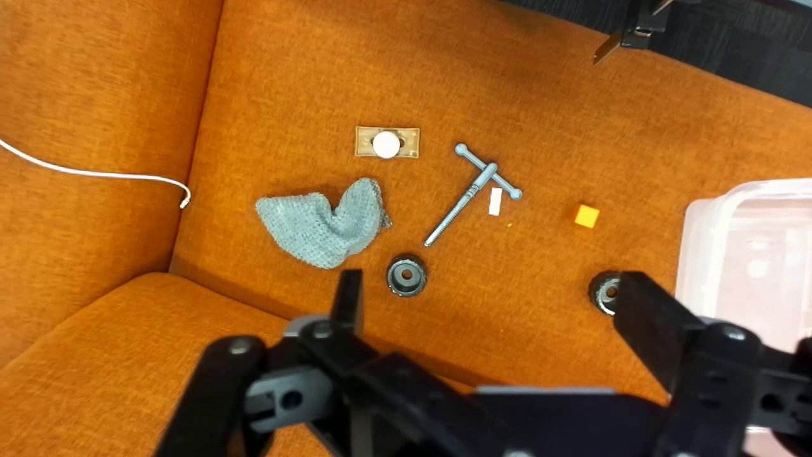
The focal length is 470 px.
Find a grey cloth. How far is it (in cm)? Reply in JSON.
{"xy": [320, 233], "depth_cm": 64.7}
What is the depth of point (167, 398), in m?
0.538
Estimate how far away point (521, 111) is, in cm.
65.6
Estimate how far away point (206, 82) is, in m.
0.727
